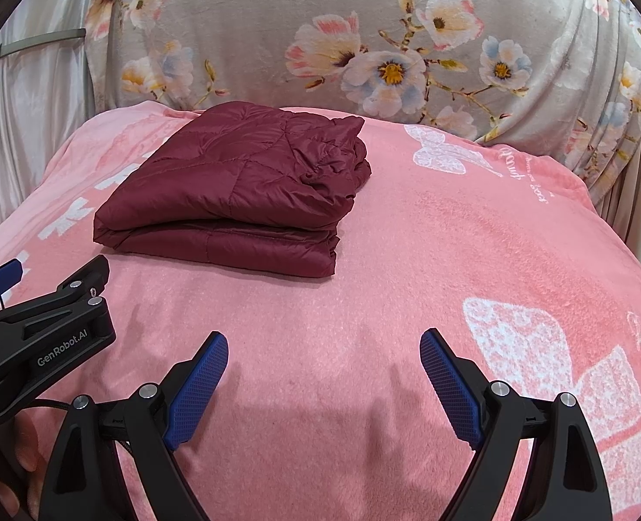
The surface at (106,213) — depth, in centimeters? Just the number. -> 19.1
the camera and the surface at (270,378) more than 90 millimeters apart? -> Yes
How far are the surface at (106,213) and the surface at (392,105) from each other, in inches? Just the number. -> 26.2
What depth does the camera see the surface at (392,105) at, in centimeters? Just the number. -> 59.9
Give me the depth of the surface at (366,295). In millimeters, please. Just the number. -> 194
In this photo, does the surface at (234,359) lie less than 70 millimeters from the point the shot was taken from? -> No
